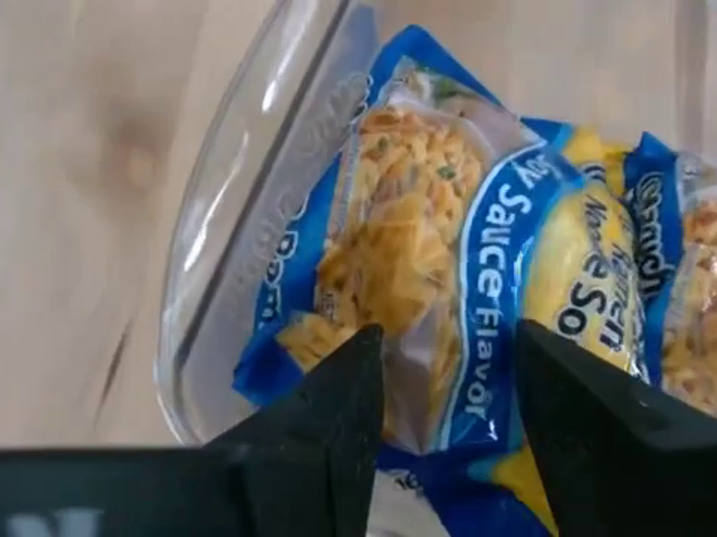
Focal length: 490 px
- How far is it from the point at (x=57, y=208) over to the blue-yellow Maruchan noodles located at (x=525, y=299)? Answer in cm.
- 16.9 cm
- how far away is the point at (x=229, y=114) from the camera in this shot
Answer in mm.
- 198 mm
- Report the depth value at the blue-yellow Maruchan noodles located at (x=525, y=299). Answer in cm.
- 9.8 cm
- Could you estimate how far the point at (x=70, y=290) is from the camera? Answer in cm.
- 17.9 cm
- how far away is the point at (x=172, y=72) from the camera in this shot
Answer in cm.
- 19.8 cm
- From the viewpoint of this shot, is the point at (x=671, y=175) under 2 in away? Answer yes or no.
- No
